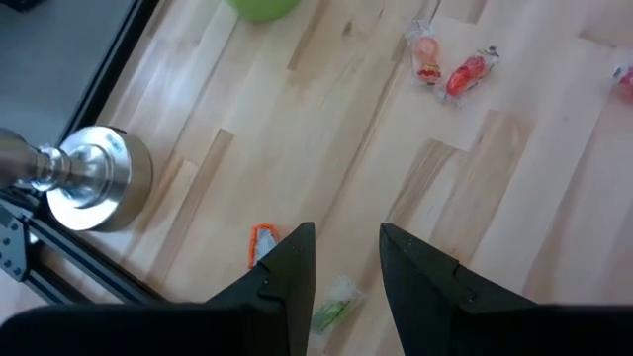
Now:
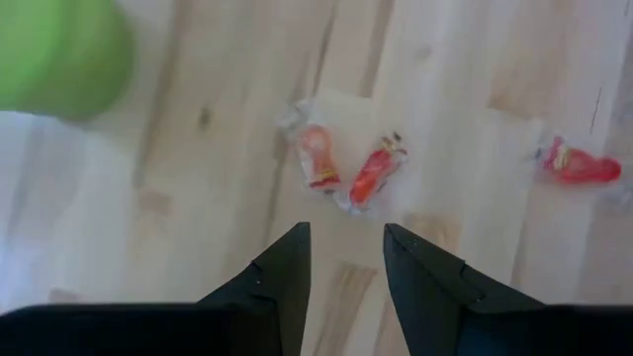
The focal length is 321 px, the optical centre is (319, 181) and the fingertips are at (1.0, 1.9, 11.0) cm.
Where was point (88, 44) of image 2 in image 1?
out of view
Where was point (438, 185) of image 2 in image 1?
[521, 90]
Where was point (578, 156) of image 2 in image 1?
out of view
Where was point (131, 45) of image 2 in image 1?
out of view
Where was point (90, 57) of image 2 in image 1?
out of view
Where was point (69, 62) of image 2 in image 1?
out of view
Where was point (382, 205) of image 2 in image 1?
[471, 100]
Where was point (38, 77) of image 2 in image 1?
out of view
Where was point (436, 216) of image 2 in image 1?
[514, 115]
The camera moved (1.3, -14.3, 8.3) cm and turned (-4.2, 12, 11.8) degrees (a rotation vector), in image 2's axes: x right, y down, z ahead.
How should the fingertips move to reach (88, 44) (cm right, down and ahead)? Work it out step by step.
In image 1: out of view, so can't triangulate
Depth ≈ 20.4 cm
Right of the camera ≈ -14.9 cm
Down from the camera ≈ -8.8 cm
Offset = (right, down, depth) - fingertips = (-14.9, -8.8, 20.4) - (1.0, 1.9, 11.0) = (-15.9, -10.7, 9.4) cm
Between the fingers? no
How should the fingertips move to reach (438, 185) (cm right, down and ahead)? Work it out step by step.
In image 1: (521, 90)
Lens distortion: small
Corrected for the turn = (521, 90) rotated by (4.2, -12, -11.8) degrees = (419, 44)
Parallax in y = 44 - 185 = -141 px
Pixels from centre = 44 - 181 = -137 px
Depth = (focal length × move down - pixels from centre × move ahead) / parallax = (321 × (-14.3) - (-137) × 8.3) / (-141) = (-4590.3 - (-1137.1)) / (-141) = -3453.2 / (-141) = 24.5 cm
Right of the camera = (x - centre x) × depth / focal length = (438 - 319) × 24.5 / 321 = 9.1 cm
Down from the camera = (y - centre y) × depth / focal length = (185 - 181) × 24.5 / 321 = 0.3 cm
Offset = (right, down, depth) - fingertips = (9.1, 0.3, 24.5) - (1.0, 1.9, 11.0) = (8.1, -1.6, 13.5) cm
Between the fingers? no
